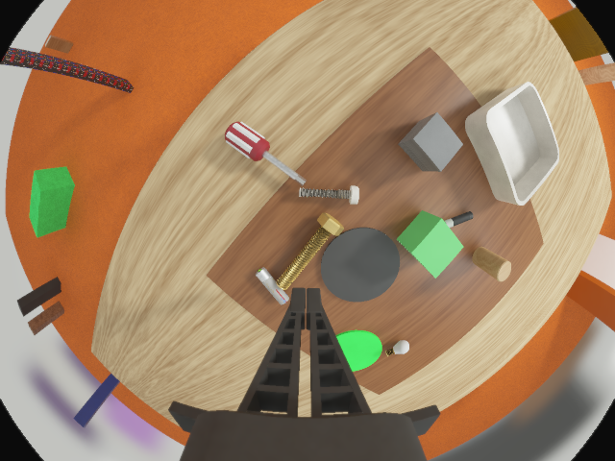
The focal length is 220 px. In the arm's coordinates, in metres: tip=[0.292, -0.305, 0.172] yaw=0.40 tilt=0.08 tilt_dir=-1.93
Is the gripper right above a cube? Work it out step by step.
Cube: at (430, 242)
Going straight down, the gripper lands at: (310, 257)
Offset right in the image ≈ 0.121 m
Offset up in the image ≈ 0.036 m
Image right, in the arm's axes = (cos(yaw), sin(yaw)) = (cos(0.40), sin(0.40)) = (0.921, 0.389)
Image up, in the arm's axes = (-sin(yaw), cos(yaw)) = (-0.389, 0.921)
Move = offset right × image right + offset up × image up = 0.121 × (0.921, 0.389) + 0.036 × (-0.389, 0.921) = (0.097, 0.080) m
Target = tip + move = (0.292, -0.305) + (0.097, 0.080) = (0.389, -0.225) m
Distance to move = √(0.097² + 0.080²) = 0.126 m
Lined up (within 0.02 m)? 0.126 ≥ 0.02, so no
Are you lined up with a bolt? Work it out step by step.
Bolt: at (310, 249)
Going straight down, the gripper lands at: (310, 257)
Offset right in the image ≈ 0.002 m
Offset up in the image ≈ 0.017 m
Image right, in the arm's axes = (cos(yaw), sin(yaw)) = (cos(0.40), sin(0.40)) = (0.921, 0.389)
Image up, in the arm's axes = (-sin(yaw), cos(yaw)) = (-0.389, 0.921)
Move = offset right × image right + offset up × image up = 0.002 × (0.921, 0.389) + 0.017 × (-0.389, 0.921) = (-0.005, 0.016) m
Target = tip + move = (0.292, -0.305) + (-0.005, 0.016) = (0.287, -0.289) m
Distance to move = √((-0.005)² + 0.016²) = 0.017 m
Lined up (within 0.02 m)? 0.017 < 0.02, so yes
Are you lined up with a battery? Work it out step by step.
Battery: at (272, 285)
Going straight down, the gripper lands at: (310, 257)
Offset right in the image ≈ -0.044 m
Offset up in the image ≈ -0.034 m
Image right, in the arm's axes = (cos(yaw), sin(yaw)) = (cos(0.40), sin(0.40)) = (0.921, 0.389)
Image up, in the arm's axes = (-sin(yaw), cos(yaw)) = (-0.389, 0.921)
Move = offset right × image right + offset up × image up = -0.044 × (0.921, 0.389) + (-0.034) × (-0.389, 0.921) = (-0.027, -0.048) m
Target = tip + move = (0.292, -0.305) + (-0.027, -0.048) = (0.265, -0.353) m
Distance to move = √((-0.027)² + (-0.048)²) = 0.055 m
Lined up (within 0.02 m)? 0.055 ≥ 0.02, so no
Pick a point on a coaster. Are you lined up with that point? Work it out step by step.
Coaster: at (359, 264)
Going straight down, the gripper lands at: (310, 257)
Offset right in the image ≈ 0.058 m
Offset up in the image ≈ -0.006 m
Image right, in the arm's axes = (cos(yaw), sin(yaw)) = (cos(0.40), sin(0.40)) = (0.921, 0.389)
Image up, in the arm's axes = (-sin(yaw), cos(yaw)) = (-0.389, 0.921)
Move = offset right × image right + offset up × image up = 0.058 × (0.921, 0.389) + (-0.006) × (-0.389, 0.921) = (0.056, 0.017) m
Target = tip + move = (0.292, -0.305) + (0.056, 0.017) = (0.348, -0.288) m
Distance to move = √(0.056² + 0.017²) = 0.059 m
Lined up (within 0.02 m)? 0.059 ≥ 0.02, so no
